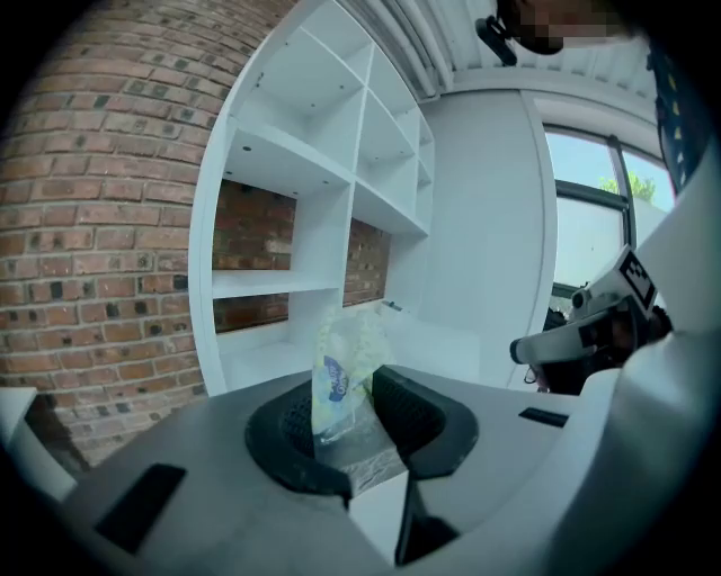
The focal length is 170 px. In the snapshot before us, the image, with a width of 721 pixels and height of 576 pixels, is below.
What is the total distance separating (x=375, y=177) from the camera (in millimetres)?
762

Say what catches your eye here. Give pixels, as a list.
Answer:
- white shelf (282,281)

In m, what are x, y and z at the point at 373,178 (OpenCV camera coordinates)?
(0.067, -0.542, 0.770)

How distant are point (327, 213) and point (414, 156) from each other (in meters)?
0.577

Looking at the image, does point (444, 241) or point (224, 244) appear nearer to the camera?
point (224, 244)

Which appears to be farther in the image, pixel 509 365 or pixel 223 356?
pixel 509 365

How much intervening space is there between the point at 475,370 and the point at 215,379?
2.318ft

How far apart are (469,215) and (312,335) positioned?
3.711 feet

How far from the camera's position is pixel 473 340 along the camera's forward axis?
754 mm

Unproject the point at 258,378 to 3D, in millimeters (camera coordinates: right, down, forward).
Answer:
(-245, 225, 345)

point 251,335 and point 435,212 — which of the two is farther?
point 435,212

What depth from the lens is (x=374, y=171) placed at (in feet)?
2.501

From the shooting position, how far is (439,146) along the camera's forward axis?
97.6 cm

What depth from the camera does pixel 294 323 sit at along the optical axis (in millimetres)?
530

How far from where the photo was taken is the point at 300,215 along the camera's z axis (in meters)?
0.481

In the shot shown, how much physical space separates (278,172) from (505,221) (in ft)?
4.005

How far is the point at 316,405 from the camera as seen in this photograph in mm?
84

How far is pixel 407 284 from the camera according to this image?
1024 mm
